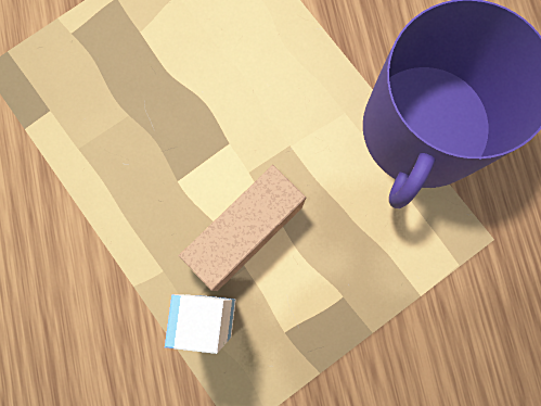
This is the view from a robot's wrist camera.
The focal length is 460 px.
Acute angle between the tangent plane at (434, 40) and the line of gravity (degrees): 2
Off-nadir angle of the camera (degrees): 11
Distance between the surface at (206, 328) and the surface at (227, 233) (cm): 8.1
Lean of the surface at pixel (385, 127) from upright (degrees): 1
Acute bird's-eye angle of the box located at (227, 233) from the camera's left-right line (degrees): 45
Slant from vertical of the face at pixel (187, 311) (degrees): 90
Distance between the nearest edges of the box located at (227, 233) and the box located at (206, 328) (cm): 0.4
